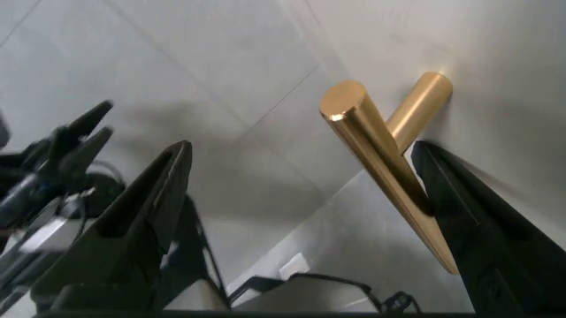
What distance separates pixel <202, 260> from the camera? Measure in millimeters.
I'd say 501 millimeters.

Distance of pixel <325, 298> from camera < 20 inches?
Nope

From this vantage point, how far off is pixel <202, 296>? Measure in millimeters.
I'd say 440 millimeters.

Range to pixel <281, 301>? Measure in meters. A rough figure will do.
That's 0.67 meters.

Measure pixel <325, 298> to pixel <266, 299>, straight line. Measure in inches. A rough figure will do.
Approximately 6 inches.

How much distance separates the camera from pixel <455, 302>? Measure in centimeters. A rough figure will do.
61 centimeters, roughly.

